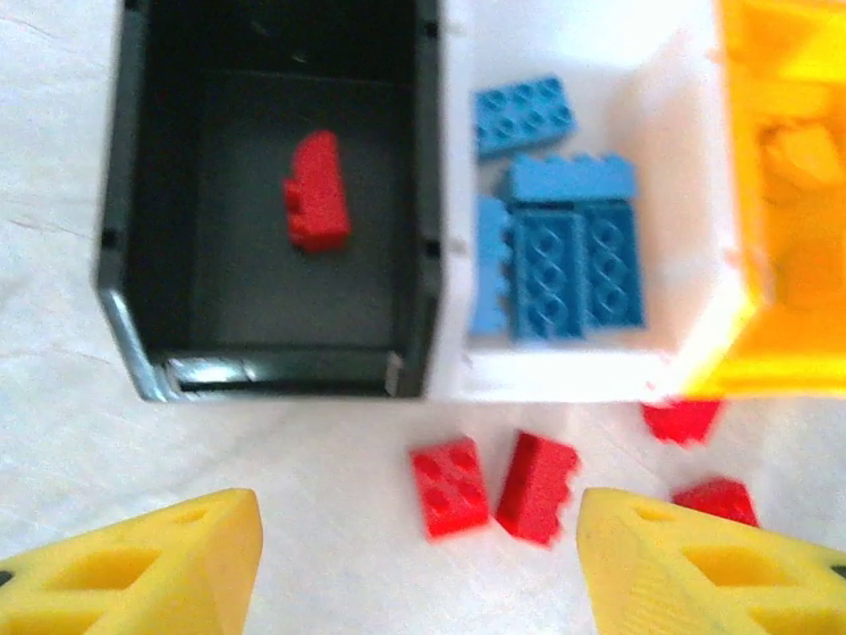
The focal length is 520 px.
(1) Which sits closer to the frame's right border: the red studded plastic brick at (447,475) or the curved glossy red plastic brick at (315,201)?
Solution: the red studded plastic brick
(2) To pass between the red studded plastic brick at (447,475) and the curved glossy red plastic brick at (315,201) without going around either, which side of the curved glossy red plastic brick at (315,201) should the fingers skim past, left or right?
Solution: right
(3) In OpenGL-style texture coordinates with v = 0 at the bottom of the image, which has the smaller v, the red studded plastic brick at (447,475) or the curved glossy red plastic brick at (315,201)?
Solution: the red studded plastic brick
